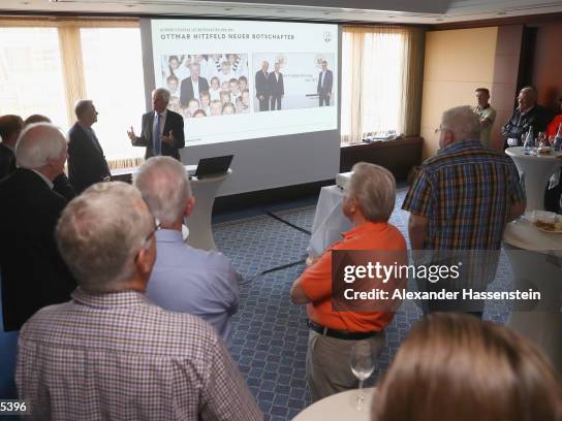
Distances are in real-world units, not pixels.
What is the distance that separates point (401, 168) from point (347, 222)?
421 centimetres

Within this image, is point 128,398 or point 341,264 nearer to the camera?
point 128,398

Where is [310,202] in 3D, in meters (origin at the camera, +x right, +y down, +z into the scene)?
(0.42, -0.11, 6.59)

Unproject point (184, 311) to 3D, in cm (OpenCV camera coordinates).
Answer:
(-32, 33, 151)

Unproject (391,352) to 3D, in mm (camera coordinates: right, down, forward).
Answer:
(729, 941, 3059)

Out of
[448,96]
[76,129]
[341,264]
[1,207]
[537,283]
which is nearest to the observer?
[341,264]

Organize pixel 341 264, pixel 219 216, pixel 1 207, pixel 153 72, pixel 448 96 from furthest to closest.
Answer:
1. pixel 448 96
2. pixel 219 216
3. pixel 153 72
4. pixel 1 207
5. pixel 341 264

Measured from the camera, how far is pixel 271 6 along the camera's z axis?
15.6 feet

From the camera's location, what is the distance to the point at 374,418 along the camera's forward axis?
65cm

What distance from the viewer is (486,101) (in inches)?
238

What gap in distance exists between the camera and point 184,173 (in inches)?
68.9

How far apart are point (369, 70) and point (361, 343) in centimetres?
615

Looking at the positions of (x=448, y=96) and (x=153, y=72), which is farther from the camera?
(x=448, y=96)

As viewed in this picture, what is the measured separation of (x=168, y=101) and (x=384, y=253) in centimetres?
360

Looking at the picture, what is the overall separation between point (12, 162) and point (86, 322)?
9.44 ft

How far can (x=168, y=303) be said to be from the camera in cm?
149

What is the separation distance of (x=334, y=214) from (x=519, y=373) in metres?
3.40

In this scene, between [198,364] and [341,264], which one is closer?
[198,364]

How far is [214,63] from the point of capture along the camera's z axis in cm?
544

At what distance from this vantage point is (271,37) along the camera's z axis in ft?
18.9

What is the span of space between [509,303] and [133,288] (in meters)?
3.24

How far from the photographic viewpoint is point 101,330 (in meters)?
1.04

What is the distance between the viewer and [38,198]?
2.20 metres
